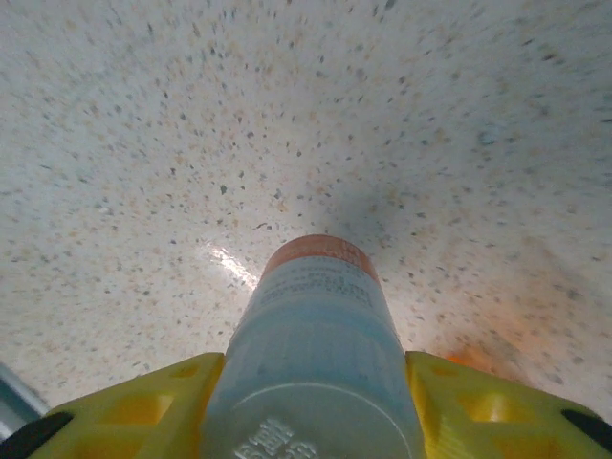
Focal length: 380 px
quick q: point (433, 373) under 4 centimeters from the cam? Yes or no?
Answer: no
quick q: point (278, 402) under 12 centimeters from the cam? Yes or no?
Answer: yes
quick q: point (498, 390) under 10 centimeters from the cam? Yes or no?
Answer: yes
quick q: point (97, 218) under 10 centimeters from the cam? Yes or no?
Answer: no
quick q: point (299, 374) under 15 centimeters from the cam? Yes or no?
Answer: yes
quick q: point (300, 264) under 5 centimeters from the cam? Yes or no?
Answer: no
